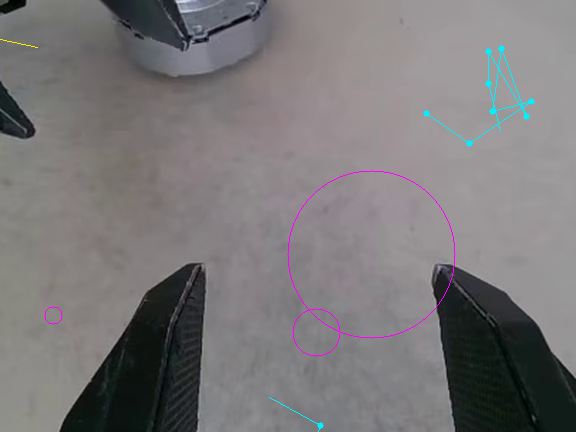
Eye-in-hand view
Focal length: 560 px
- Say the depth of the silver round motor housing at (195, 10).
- The silver round motor housing at (195, 10) sits 0.254m from the camera.
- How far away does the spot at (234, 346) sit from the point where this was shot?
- The distance between the lens and the spot at (234, 346) is 0.194m.
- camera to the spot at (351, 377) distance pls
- Relative to the camera, the spot at (351, 377) sits at a depth of 0.186m.
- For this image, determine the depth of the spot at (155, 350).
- The spot at (155, 350) appears at a camera distance of 0.075m.
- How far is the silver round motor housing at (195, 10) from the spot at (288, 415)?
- The distance of the silver round motor housing at (195, 10) from the spot at (288, 415) is about 0.180m.
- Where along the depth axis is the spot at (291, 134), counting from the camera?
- Along the camera's viewing axis, the spot at (291, 134) is 0.256m out.
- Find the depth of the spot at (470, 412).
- The distance between the camera and the spot at (470, 412) comes out to 0.084m.
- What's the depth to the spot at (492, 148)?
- From the lens, the spot at (492, 148) is about 0.247m away.
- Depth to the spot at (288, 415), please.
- The distance between the lens and the spot at (288, 415) is 0.178m.
